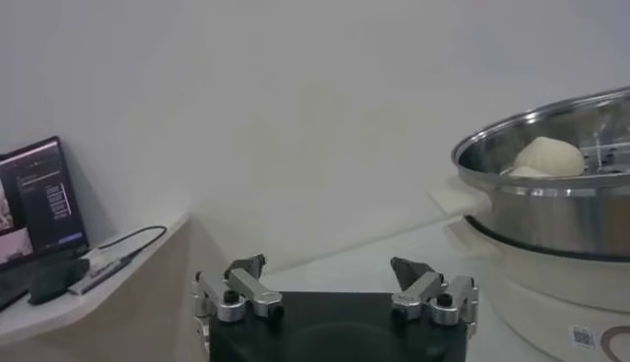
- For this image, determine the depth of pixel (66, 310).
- Approximately 41.1 centimetres.
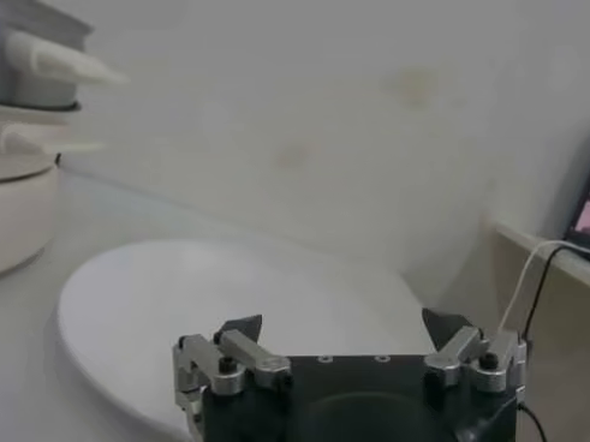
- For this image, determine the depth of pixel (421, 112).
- Approximately 68.0 centimetres.
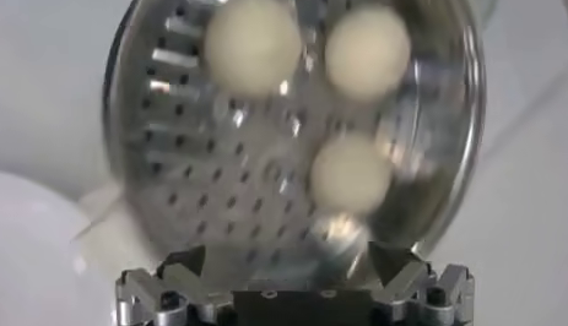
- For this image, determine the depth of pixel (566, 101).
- Approximately 68.6 centimetres.
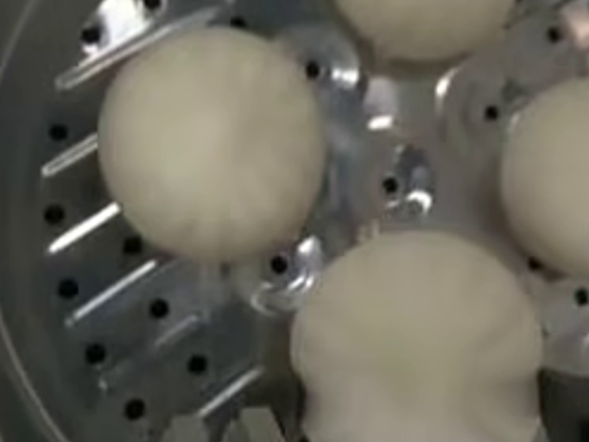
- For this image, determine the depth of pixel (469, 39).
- Approximately 27.0 centimetres.
